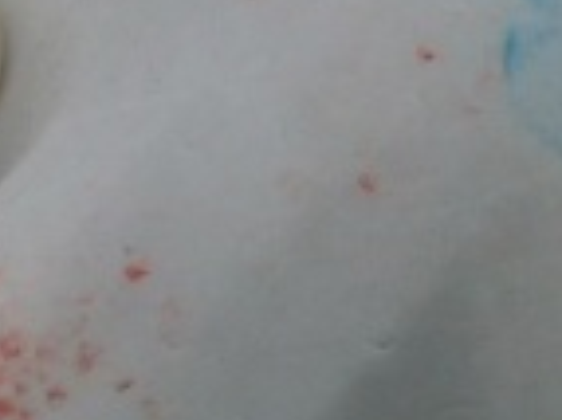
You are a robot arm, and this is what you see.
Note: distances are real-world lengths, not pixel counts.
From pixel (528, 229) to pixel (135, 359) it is 7.1 centimeters.
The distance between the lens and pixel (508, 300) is 14.0 centimeters.
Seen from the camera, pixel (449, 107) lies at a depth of 15.8 centimeters.
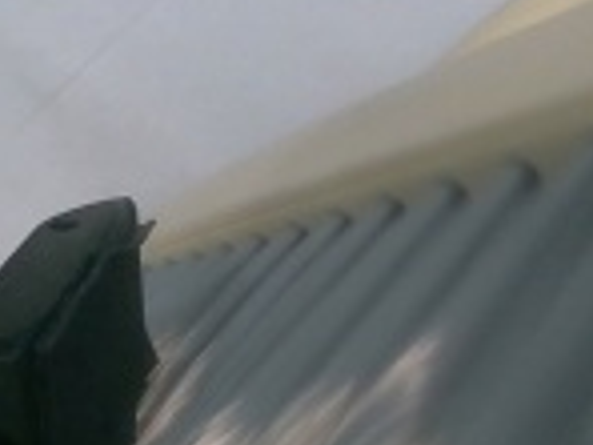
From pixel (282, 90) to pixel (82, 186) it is 5.5 centimeters.
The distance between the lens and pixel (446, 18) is 22.8 centimeters.
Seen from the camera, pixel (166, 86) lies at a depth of 22.3 centimeters.
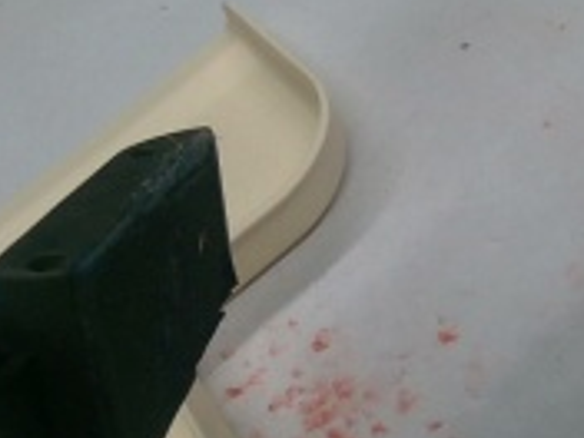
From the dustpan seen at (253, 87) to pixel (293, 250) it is 7.0 centimeters.
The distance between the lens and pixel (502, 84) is 20.0 centimeters.
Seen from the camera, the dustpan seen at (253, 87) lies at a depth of 24.6 centimeters.
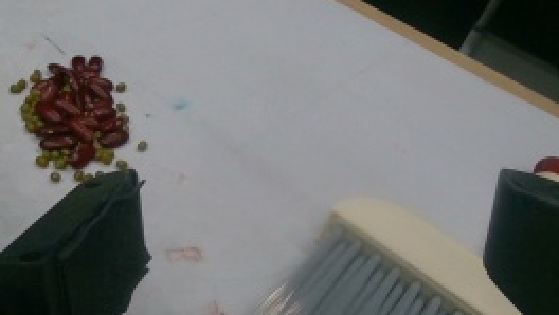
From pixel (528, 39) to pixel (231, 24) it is 147.4 centimeters.
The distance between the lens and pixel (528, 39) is 153.0 centimeters.
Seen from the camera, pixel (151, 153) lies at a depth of 22.7 centimeters.
